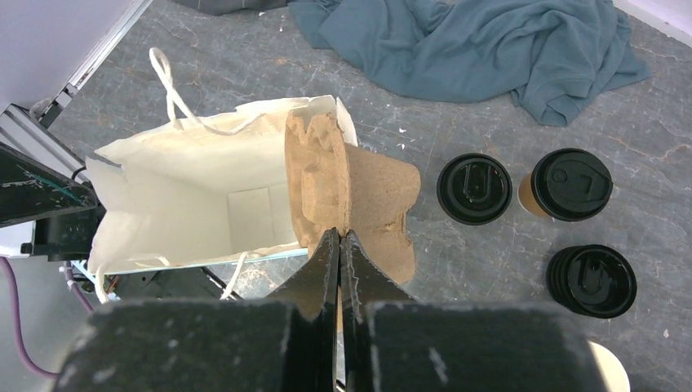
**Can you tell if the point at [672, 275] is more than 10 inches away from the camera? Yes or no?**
yes

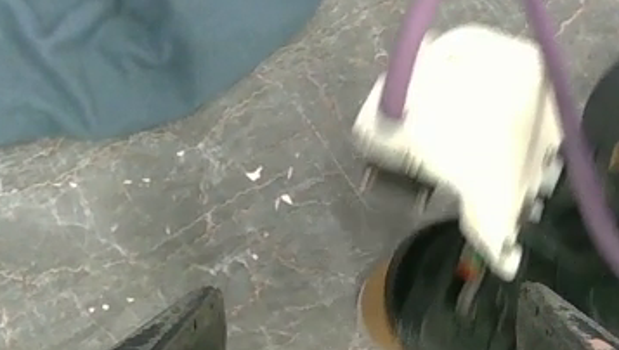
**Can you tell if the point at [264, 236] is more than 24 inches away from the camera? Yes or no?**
no

